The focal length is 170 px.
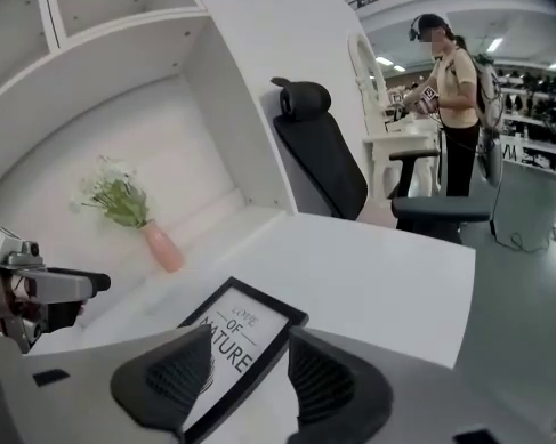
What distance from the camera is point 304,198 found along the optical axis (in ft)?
2.419

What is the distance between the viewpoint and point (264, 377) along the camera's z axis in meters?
0.135

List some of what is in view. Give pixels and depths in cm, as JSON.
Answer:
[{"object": "black office chair", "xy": [319, 146], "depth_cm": 64.4}]

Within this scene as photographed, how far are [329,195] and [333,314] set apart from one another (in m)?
0.445

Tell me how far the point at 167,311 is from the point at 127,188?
0.247 meters

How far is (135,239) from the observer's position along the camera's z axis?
396 mm

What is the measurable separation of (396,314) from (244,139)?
448 millimetres

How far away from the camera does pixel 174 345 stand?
5.1 centimetres

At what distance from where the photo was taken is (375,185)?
131.0 centimetres

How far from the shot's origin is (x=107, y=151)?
1.051 feet

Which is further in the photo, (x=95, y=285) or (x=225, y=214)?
(x=225, y=214)

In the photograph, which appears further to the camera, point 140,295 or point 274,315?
point 140,295

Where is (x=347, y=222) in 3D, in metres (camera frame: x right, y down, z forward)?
(0.138, -0.002, 0.340)

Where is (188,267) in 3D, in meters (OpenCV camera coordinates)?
(-0.205, 0.103, 0.355)

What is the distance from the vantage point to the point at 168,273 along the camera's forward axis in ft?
1.174

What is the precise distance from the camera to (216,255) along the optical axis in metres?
0.363

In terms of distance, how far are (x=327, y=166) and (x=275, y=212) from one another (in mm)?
326

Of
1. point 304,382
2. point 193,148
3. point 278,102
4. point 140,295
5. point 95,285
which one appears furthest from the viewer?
point 278,102
